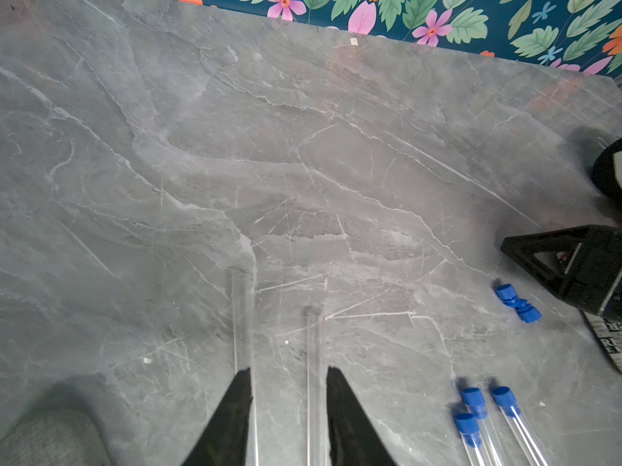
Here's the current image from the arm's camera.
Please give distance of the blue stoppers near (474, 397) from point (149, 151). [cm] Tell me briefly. Measured point to point, the blue stoppers near (474, 397) and point (149, 151) are 36.6 centimeters apart.
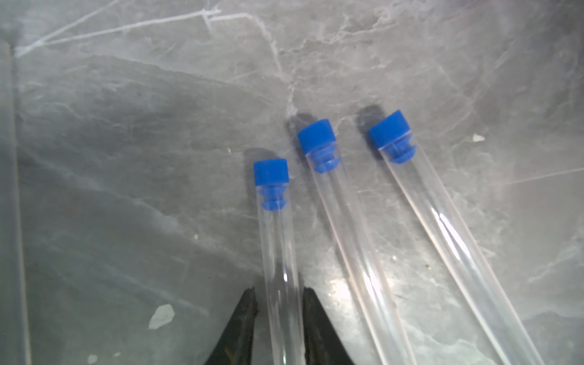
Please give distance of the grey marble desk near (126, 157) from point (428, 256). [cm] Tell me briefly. Measured point to point, the grey marble desk near (126, 157) and point (428, 256) are 15.1 centimeters apart.
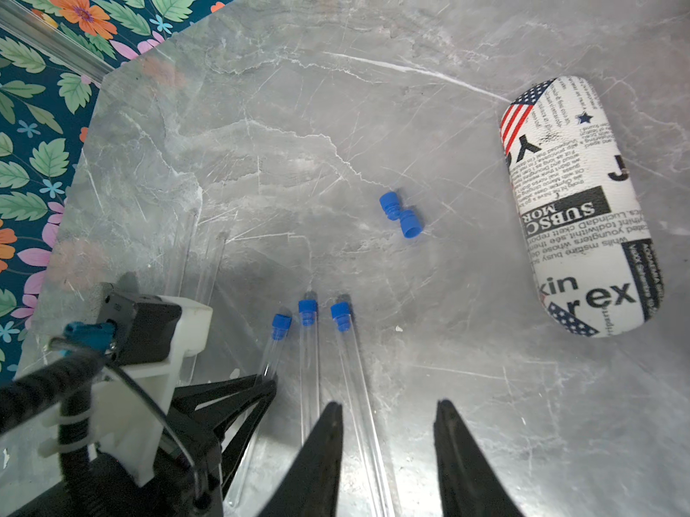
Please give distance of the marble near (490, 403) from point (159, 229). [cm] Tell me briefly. Measured point to point, the marble near (490, 403) and point (159, 229) are 44.4 centimeters apart.
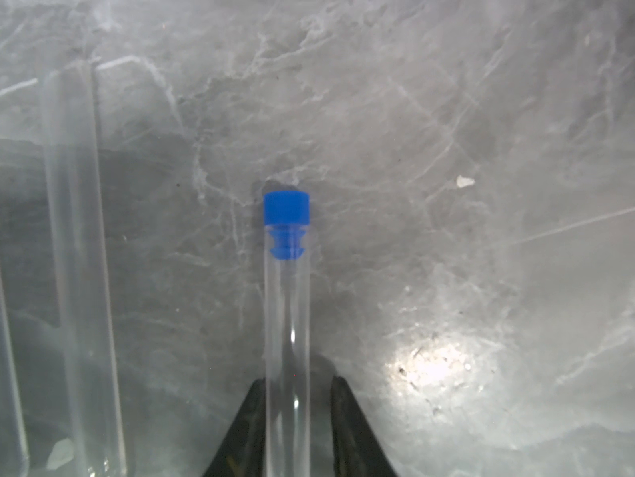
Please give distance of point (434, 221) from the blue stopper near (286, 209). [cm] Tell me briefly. Measured point to point, point (434, 221) and the blue stopper near (286, 209) are 5.2 centimeters apart.
